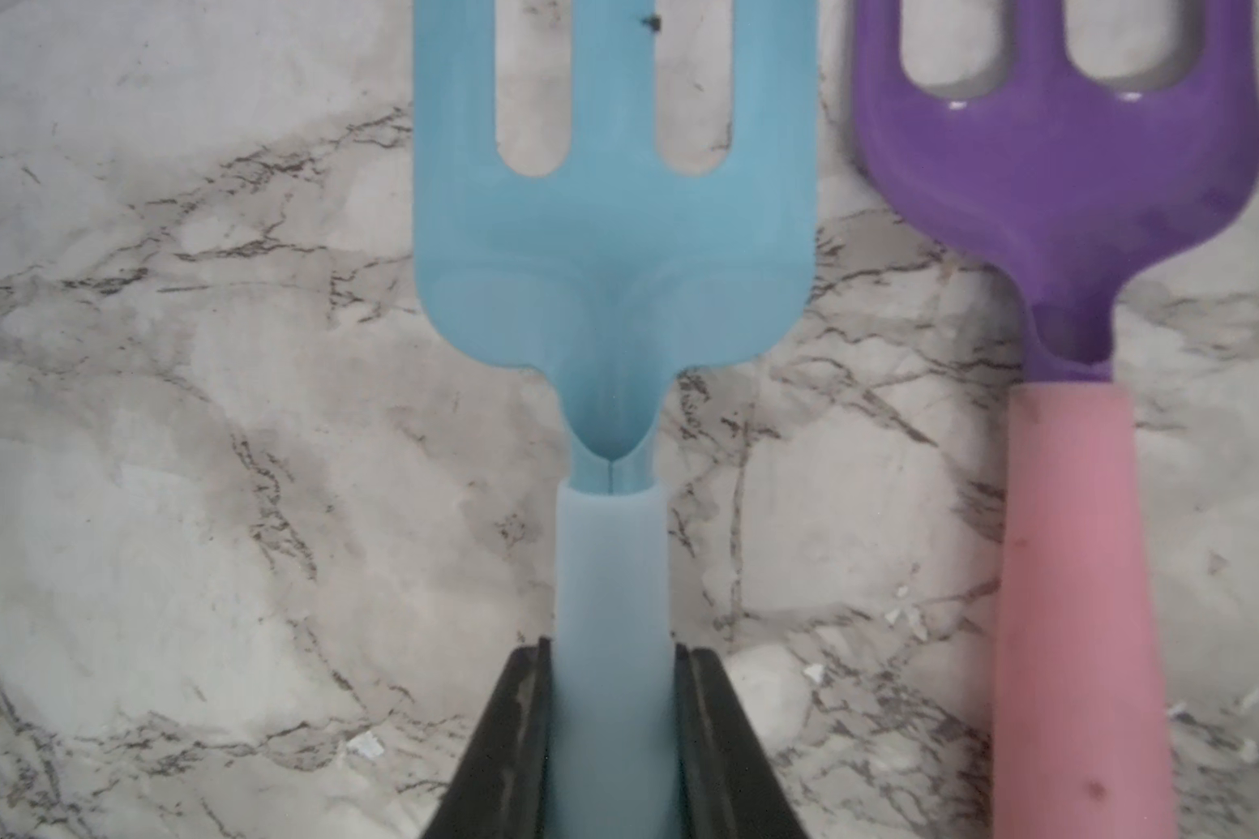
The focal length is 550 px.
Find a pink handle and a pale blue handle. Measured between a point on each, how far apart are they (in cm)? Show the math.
Pink handle: pixel (1085, 780), depth: about 8.9 cm
Pale blue handle: pixel (614, 719), depth: about 7.5 cm
Gap in the image plane: about 7.9 cm
Depth gap = 8.9 - 7.5 = 1.4 cm
Distance = sqrt(gap in the image plane^2 + depth gap^2) = sqrt(7.9^2 + 1.4^2) = 8.0 cm
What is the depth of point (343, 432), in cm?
13.9
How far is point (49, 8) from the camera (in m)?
0.169
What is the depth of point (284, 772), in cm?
13.6
